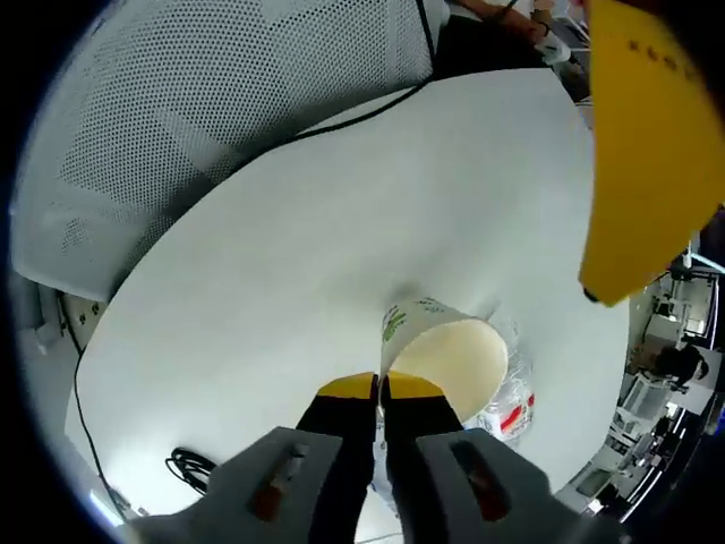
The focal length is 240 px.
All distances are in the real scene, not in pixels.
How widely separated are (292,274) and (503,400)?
193mm

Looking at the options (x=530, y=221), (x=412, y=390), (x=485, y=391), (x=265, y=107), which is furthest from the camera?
(x=530, y=221)

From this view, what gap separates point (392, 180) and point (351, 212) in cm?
3.9

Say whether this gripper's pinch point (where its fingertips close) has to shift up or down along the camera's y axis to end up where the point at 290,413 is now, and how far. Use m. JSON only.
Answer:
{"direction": "down", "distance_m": 0.075}

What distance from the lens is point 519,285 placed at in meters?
0.197

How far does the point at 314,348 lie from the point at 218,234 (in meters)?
0.115

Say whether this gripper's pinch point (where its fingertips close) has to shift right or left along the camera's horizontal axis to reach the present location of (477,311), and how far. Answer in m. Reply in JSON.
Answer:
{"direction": "right", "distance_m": 0.078}

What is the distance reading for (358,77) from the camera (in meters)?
0.158

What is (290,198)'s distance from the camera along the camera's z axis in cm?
16.1

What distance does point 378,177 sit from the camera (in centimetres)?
17.0

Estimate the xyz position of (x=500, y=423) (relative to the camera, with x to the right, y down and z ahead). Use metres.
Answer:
(0.108, 0.136, 0.150)

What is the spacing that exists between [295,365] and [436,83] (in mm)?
277

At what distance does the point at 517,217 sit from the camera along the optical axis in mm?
192

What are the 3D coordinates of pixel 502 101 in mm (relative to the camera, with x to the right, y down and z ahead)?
(136, -174, 183)

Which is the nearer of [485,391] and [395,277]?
[485,391]

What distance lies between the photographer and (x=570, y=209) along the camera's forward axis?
206mm

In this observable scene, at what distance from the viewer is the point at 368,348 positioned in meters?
0.177

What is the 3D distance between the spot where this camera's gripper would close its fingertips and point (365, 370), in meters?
0.061

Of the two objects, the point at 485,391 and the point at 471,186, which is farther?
the point at 471,186

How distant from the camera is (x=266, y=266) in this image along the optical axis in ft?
0.529

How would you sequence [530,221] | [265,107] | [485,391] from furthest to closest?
1. [530,221]
2. [265,107]
3. [485,391]

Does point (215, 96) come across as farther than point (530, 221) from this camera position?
No

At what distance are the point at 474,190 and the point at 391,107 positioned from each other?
9.9 cm

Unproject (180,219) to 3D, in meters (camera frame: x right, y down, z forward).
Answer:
(-0.159, -0.037, 0.146)

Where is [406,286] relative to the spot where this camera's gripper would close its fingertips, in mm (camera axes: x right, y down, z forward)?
(13, -39, 51)

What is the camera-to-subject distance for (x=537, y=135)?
0.193m

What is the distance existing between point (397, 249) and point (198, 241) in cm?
15.7
